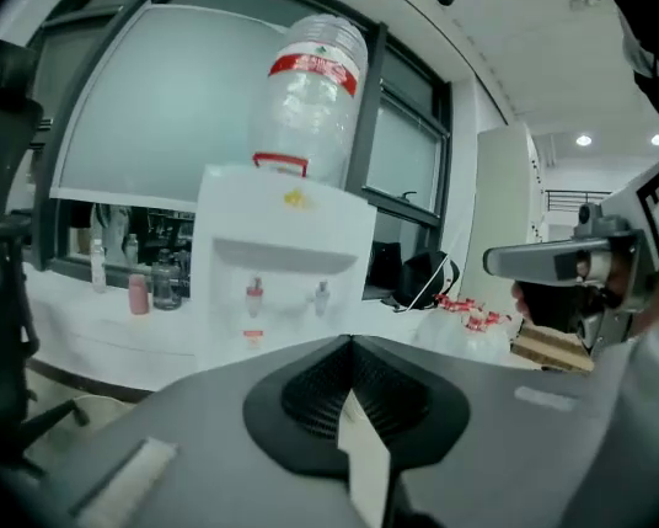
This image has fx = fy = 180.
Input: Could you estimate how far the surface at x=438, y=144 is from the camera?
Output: 1279 mm.
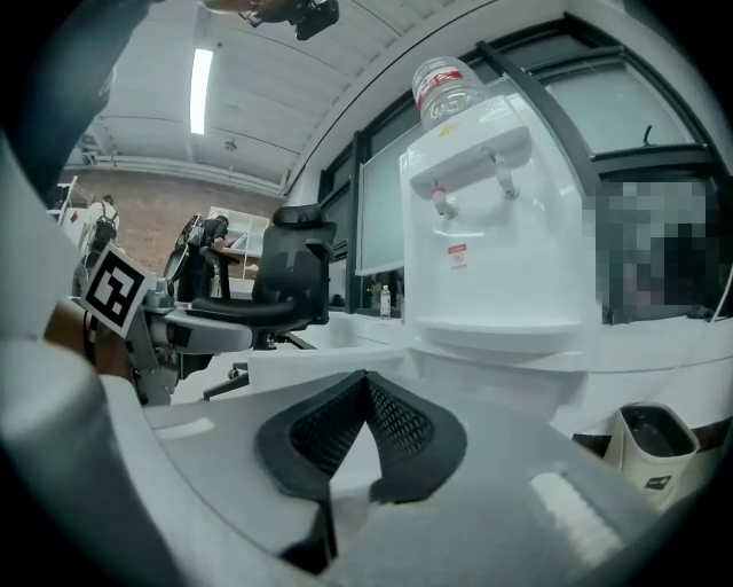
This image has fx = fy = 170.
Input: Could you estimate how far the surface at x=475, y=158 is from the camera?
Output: 226 mm.
